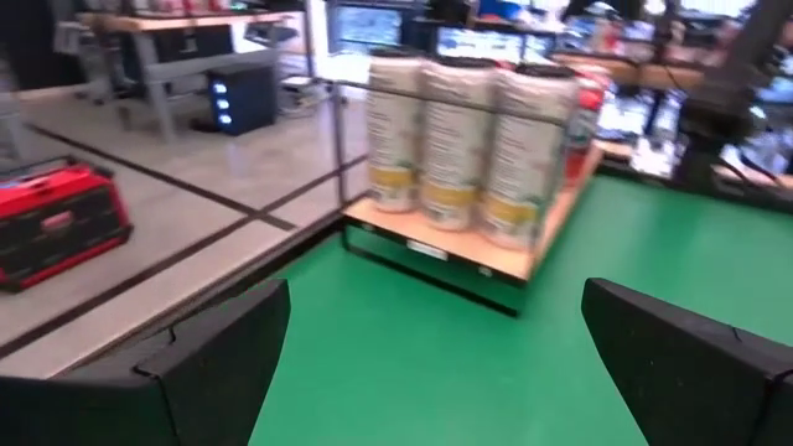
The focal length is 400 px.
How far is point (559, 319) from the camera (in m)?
0.363
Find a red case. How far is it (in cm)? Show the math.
Location: (56, 236)
Opposite edges: (29, 166), (71, 267)
Size in the image = sqrt((71 - 29)^2 + (267 - 166)^2) = 109 px
Actual size ≈ 46.7 cm
Depth = focal length * actual size / size in the image = 400 * 46.7 / 109 = 171.4 cm
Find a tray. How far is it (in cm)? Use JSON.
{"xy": [465, 249], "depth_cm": 37.8}
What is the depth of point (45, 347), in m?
1.321
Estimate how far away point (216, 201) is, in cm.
212.1
